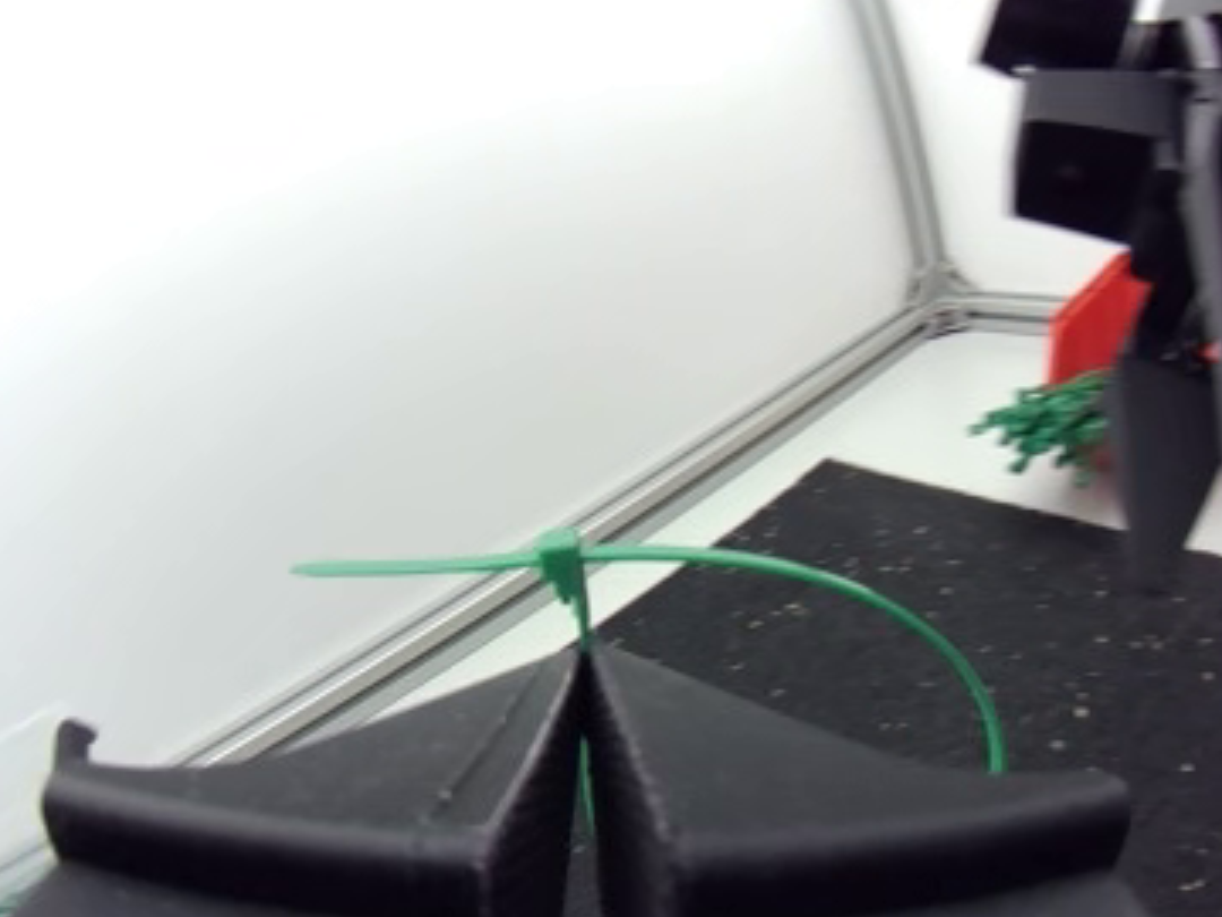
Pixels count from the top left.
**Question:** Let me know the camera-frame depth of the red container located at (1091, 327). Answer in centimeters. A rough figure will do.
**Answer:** 54

